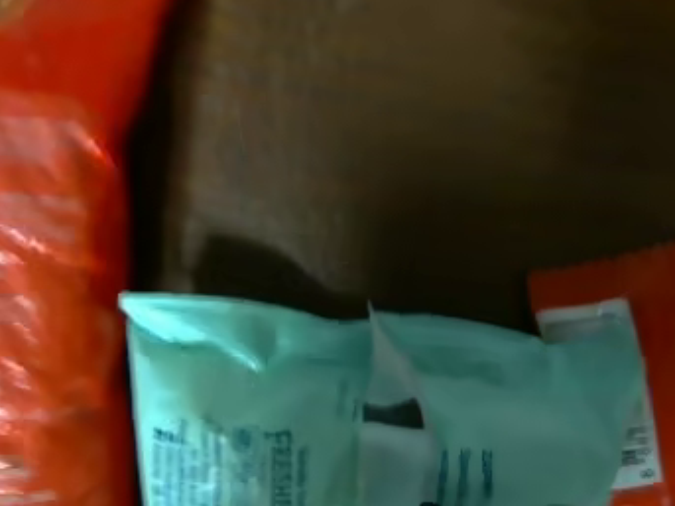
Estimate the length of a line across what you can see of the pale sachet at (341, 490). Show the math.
Actual span ≈ 7.2 cm
Opposite edges: (144, 490), (609, 490)
Span in the image = 609 − 144 = 465 px
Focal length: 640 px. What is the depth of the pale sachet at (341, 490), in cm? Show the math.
Depth = focal length × actual span / span in the image = 640 × 7.2 / 465 = 9.9 cm
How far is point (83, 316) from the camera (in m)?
0.10
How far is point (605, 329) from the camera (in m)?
0.11
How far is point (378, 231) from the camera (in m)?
0.12
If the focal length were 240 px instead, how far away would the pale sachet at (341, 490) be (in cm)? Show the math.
Depth = focal length × actual span / span in the image = 240 × 7.2 / 465 = 3.7 cm
